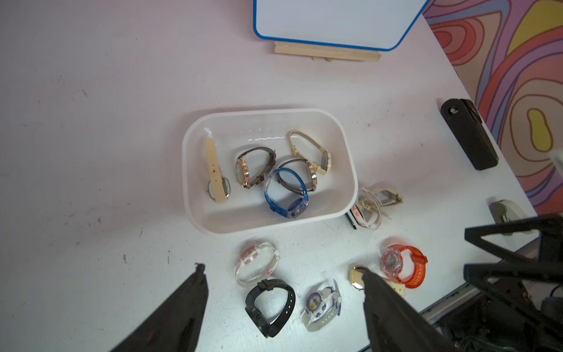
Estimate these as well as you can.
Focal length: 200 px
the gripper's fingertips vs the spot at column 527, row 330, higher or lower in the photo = higher
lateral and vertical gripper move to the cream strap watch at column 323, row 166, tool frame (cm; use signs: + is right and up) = (+7.3, -6.0)
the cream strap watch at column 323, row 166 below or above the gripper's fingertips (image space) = above
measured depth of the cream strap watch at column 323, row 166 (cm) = 34.7
